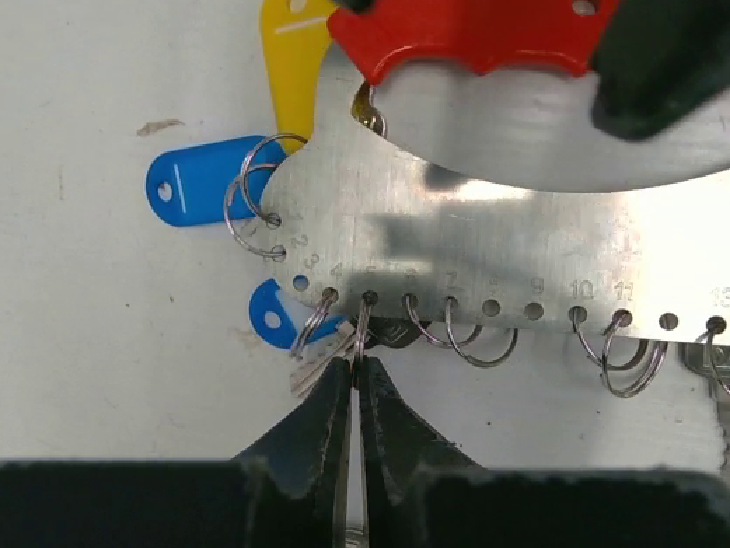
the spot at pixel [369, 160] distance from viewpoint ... 14 cm
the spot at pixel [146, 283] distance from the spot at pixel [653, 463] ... 16 cm
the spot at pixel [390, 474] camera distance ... 7 cm
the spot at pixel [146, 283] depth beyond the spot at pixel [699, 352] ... 4 cm
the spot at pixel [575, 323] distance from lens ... 13 cm
